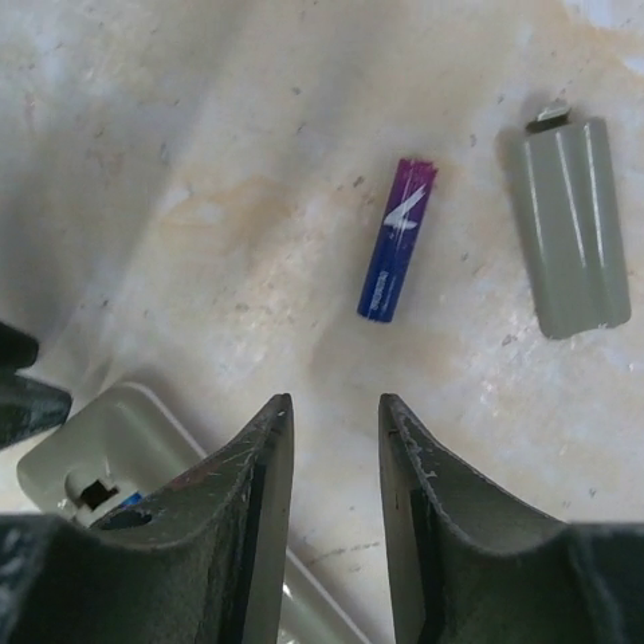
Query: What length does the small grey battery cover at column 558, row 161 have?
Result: 6.0 centimetres
